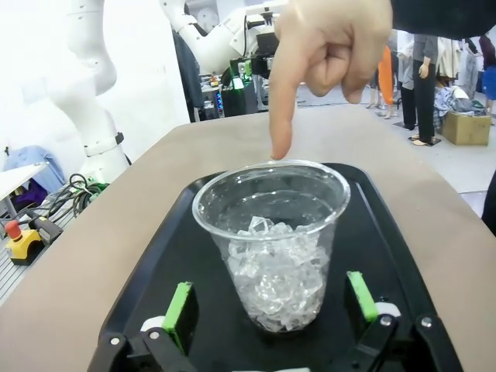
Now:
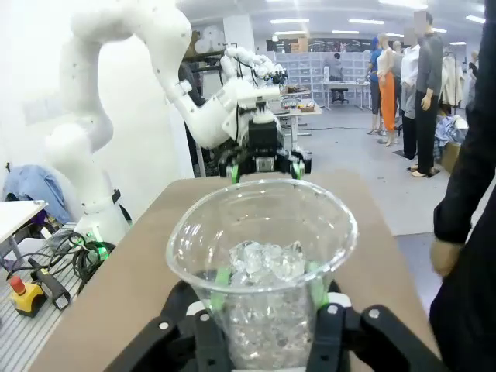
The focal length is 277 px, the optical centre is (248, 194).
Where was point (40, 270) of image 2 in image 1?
[38, 218]
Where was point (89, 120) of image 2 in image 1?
[94, 61]
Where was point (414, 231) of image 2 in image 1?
hidden
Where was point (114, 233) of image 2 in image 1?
[116, 173]
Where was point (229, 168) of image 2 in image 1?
[239, 65]
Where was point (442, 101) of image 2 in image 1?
[440, 73]
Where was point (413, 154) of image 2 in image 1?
[413, 125]
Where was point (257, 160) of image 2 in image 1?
[267, 61]
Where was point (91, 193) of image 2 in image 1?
[95, 133]
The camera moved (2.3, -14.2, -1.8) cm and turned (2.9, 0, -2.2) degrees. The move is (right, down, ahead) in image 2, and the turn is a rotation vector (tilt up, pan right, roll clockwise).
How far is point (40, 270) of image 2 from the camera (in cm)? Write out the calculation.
In image 1: (38, 218)
Lens distortion: too large to triangulate
Depth by eye: about 60.2 cm
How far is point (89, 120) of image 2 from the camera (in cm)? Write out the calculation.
In image 1: (94, 61)
Lens distortion: too large to triangulate
Depth by eye: about 63.5 cm
